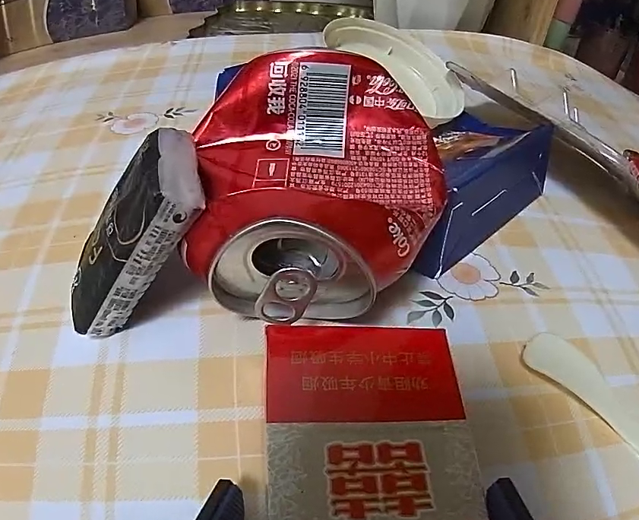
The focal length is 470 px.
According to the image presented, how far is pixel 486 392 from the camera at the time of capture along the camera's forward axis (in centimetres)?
15.0

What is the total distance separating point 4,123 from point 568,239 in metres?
0.386

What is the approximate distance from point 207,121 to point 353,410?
0.120 metres

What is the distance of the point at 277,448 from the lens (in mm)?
107

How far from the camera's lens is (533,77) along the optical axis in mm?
422

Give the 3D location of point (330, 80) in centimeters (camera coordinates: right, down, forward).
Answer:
(0.3, -6.8, 16.8)

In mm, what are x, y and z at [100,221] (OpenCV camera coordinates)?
(-74, -16, 148)

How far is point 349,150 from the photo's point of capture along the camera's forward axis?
16.8cm

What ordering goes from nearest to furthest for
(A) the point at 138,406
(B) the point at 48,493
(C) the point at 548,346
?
(B) the point at 48,493 → (A) the point at 138,406 → (C) the point at 548,346

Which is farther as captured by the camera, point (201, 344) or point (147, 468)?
point (201, 344)

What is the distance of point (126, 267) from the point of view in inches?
5.33

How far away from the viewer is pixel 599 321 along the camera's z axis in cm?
18.1

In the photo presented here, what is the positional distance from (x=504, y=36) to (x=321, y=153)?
459mm

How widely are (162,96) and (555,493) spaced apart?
32.1 centimetres

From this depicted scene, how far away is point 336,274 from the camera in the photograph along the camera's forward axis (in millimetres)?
138

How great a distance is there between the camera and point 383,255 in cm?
13.4

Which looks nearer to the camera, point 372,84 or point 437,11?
point 372,84
